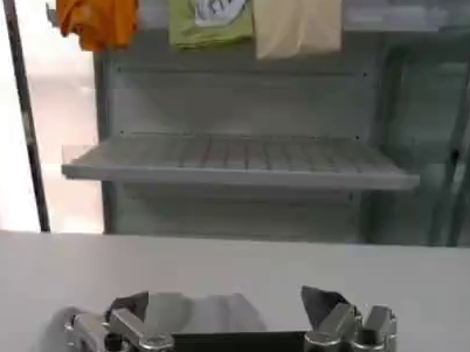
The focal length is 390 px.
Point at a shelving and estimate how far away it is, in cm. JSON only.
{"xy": [220, 160], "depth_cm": 104.1}
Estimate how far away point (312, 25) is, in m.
0.84
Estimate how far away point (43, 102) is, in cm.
153.3
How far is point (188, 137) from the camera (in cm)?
127.3
